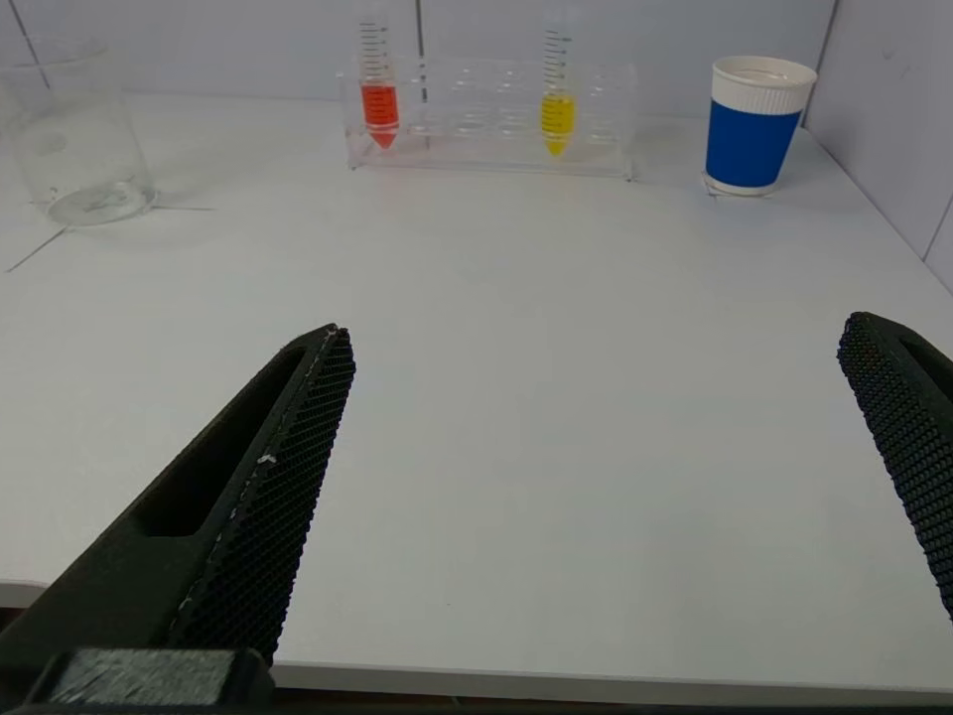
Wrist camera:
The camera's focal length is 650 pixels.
length (the cup @ (x=760, y=90)) - 10.8 cm.
required jaw opening for the cup @ (x=760, y=90) - 6.4 cm.
camera range to the test tube @ (x=380, y=112) - 51.7 cm.
the cup @ (x=760, y=90) distance to camera - 46.0 cm.
